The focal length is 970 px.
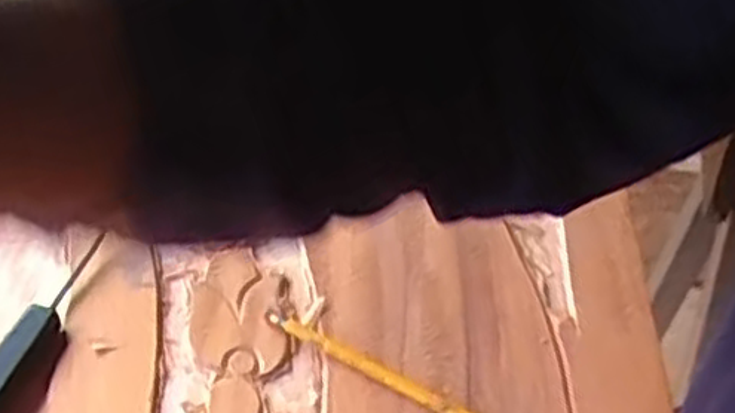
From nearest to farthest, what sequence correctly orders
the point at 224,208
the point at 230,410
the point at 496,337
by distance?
the point at 224,208 → the point at 230,410 → the point at 496,337

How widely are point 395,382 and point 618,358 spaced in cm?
12.2

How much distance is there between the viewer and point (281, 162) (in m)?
0.260

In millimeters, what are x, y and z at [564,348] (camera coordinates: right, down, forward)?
(106, 78, 542)

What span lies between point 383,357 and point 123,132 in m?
0.331

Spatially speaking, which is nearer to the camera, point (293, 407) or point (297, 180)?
point (297, 180)

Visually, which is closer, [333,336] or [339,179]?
[339,179]

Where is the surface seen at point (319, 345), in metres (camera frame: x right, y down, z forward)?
(-0.026, 0.076, 0.524)

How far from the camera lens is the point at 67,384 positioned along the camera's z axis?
0.492 meters

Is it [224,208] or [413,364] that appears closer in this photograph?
[224,208]

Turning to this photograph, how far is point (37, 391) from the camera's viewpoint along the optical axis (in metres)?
0.495

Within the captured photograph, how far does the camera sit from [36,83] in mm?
189

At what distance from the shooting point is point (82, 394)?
489 mm

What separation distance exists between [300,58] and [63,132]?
0.252 ft

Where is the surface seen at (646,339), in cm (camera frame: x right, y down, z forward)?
(14.9, 7.2, 54.4)

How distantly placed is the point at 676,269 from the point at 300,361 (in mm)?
196

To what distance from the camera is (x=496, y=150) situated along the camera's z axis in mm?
303

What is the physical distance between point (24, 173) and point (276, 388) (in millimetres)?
329

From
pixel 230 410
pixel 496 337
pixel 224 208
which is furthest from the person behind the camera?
pixel 496 337

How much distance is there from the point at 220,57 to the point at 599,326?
1.220 feet

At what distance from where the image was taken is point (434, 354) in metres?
0.529

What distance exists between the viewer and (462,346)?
21.08 inches

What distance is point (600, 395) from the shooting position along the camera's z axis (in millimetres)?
518
